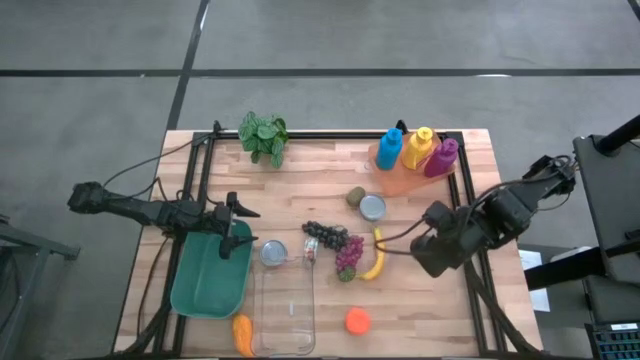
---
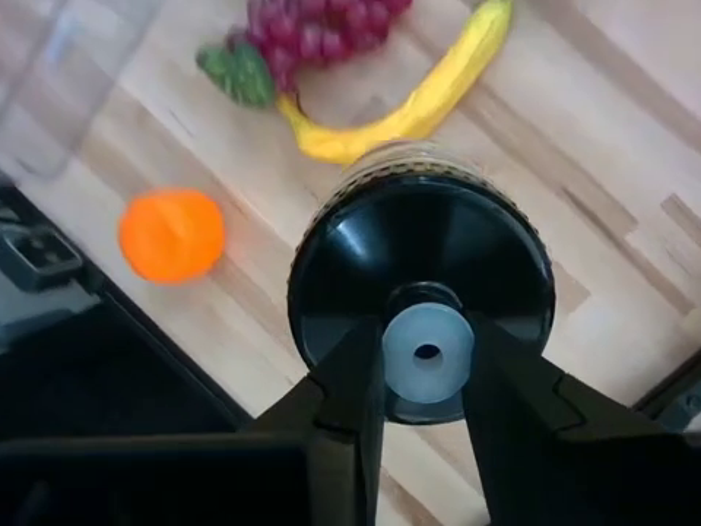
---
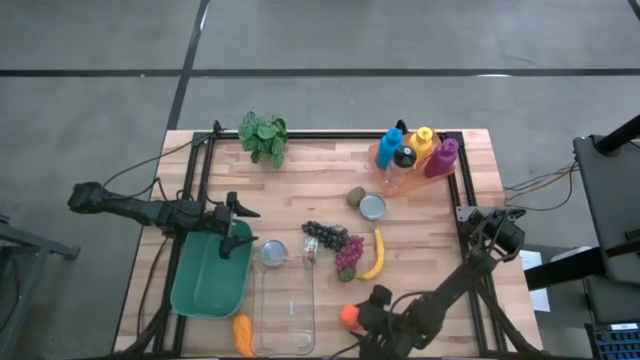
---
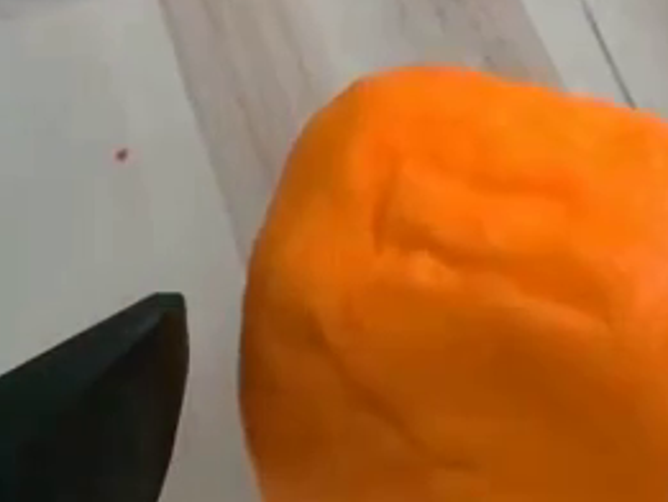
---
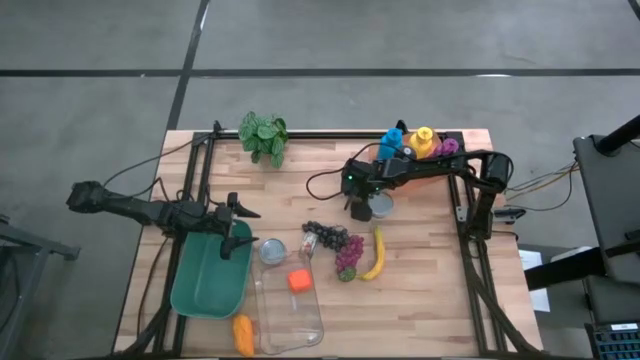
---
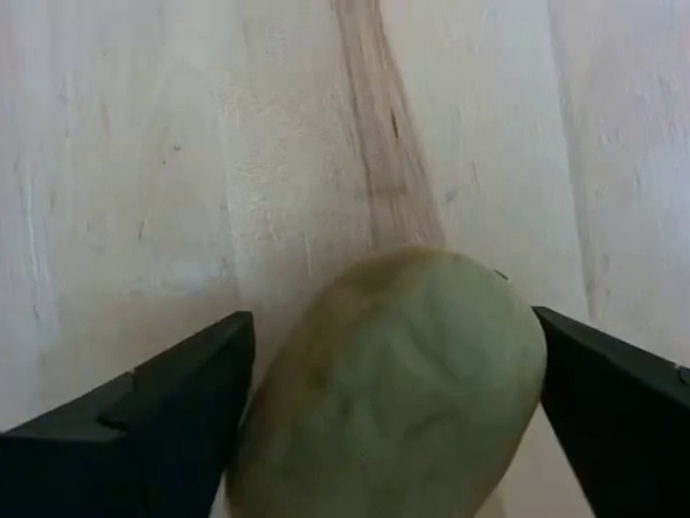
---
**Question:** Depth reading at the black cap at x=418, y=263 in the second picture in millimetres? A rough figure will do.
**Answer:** 108 mm

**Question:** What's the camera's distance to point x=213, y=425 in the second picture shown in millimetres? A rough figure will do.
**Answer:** 444 mm

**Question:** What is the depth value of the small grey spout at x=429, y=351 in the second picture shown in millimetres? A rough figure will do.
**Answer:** 95 mm

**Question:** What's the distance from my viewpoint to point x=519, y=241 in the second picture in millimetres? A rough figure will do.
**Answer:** 106 mm

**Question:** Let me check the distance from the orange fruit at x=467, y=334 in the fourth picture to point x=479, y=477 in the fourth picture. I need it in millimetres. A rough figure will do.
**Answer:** 19 mm

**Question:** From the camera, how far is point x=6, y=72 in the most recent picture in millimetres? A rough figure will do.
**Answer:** 112 mm

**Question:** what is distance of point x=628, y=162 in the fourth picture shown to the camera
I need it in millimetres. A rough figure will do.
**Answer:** 107 mm

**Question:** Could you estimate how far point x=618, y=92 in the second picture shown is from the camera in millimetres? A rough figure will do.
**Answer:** 318 mm

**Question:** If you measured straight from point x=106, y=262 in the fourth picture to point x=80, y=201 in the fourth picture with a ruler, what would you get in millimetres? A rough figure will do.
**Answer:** 16 mm

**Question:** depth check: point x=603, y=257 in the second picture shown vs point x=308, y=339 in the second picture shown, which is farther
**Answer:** Point x=603, y=257 in the second picture shown

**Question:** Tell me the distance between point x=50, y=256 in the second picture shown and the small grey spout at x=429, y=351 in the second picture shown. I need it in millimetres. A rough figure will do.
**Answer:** 412 mm

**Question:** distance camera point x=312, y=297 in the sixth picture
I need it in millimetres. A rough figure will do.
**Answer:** 117 mm

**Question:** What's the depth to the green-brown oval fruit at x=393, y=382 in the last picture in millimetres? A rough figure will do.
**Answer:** 88 mm

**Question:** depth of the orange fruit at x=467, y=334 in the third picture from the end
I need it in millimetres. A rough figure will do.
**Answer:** 99 mm

